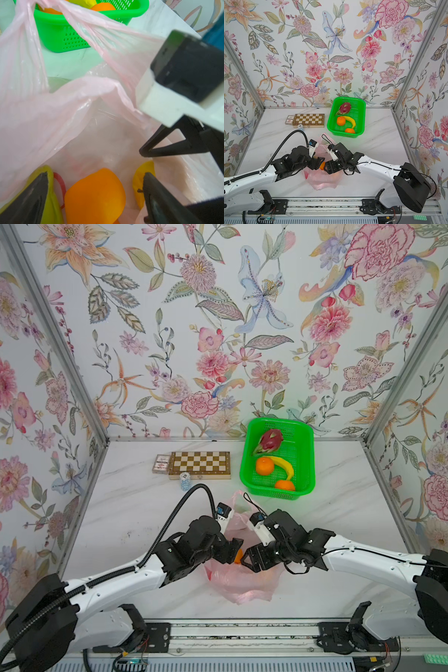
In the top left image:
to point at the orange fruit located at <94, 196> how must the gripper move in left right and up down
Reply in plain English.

Aiming the tool tip at the orange fruit located at <94, 196> without moving forward requires 0.0 centimeters to the left and 5.3 centimeters down.

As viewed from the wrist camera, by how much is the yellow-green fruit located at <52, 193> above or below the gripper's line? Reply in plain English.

For the arm to point straight at the yellow-green fruit located at <52, 193>, its up/down shift in the gripper's own frame is 6.8 centimeters down.

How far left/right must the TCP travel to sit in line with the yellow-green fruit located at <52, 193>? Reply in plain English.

Measured sideways from the fingers, the position of the yellow-green fruit located at <52, 193> is 5.2 centimeters to the left.

